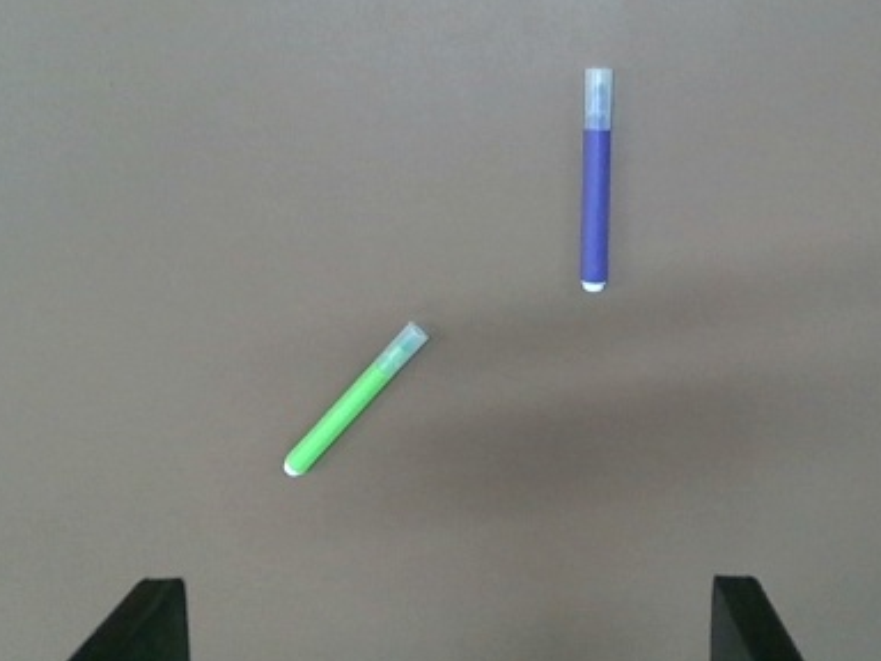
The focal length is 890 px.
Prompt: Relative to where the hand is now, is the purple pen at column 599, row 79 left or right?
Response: Right, judging by the image.

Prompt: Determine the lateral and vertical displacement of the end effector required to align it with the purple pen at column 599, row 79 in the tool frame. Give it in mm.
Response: The gripper should go 63 mm right and 137 mm up.

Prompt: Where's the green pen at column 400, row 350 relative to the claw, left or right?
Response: Left, that's it.

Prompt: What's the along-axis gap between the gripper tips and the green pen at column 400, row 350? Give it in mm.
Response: Something like 399 mm.

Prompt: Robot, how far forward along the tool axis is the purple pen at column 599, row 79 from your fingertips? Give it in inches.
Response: About 14.4 in.

